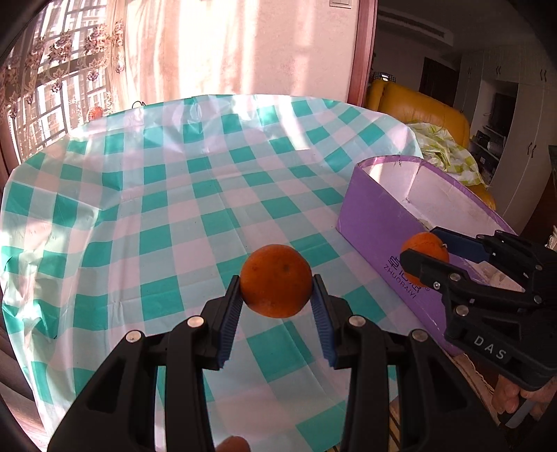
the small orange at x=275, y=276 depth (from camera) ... 10.2 centimetres
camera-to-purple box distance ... 25.3 centimetres
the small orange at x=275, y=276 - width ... 3.7 centimetres
